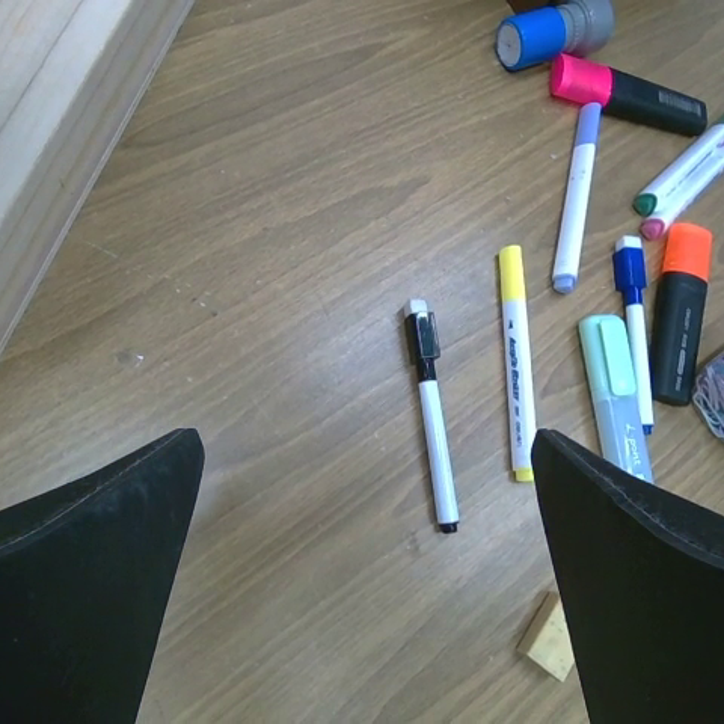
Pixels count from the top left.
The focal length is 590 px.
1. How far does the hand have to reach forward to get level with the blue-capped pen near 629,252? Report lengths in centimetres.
Something like 17.8 cm.
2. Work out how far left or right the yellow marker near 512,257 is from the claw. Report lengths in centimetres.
From here, 7.1 cm to the right.
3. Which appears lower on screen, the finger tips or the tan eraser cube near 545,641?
In the image, the tan eraser cube near 545,641 appears lower than the finger tips.
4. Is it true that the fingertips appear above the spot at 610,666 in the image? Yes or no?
Yes.
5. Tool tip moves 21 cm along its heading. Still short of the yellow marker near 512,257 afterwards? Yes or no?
no
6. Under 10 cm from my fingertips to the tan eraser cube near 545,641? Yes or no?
no
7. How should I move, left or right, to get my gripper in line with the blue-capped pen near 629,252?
Hmm, right.
